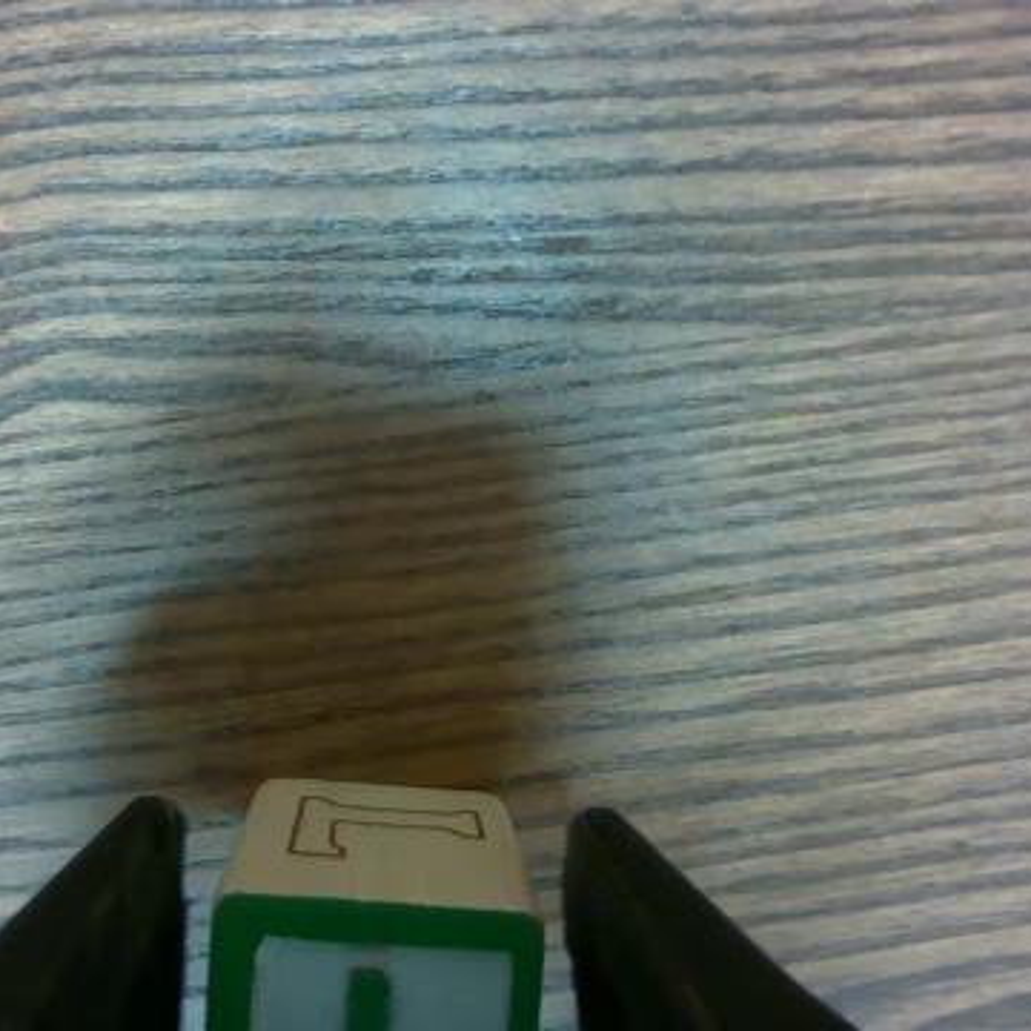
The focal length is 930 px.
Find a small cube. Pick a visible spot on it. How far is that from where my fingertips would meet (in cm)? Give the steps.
Where the fingertips would meet: at (396, 853), depth ≈ 9.5 cm
Small cube: at (379, 917), depth ≈ 7.1 cm
Ahead = object depth - fingertip depth = 7.1 - 9.5 = -2.4 cm
Right of the fingertips ≈ -0.1 cm
Down from the fingertips ≈ -0.4 cm
Total distance = √(ahead² + right² + down²) = √((-2.4)² + (-0.1)² + (-0.4)²) = 2.4 cm
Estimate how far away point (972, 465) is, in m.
0.11
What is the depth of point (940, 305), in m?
0.11
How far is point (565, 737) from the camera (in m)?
0.11
